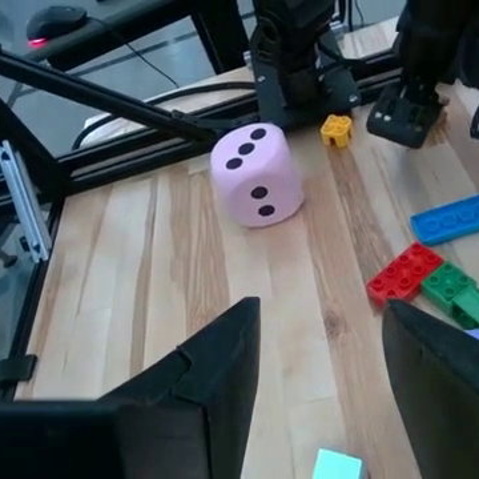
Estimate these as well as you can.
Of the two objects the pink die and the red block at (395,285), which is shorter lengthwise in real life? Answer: The red block
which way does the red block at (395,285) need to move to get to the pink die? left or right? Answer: Left
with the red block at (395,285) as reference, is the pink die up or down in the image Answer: Up
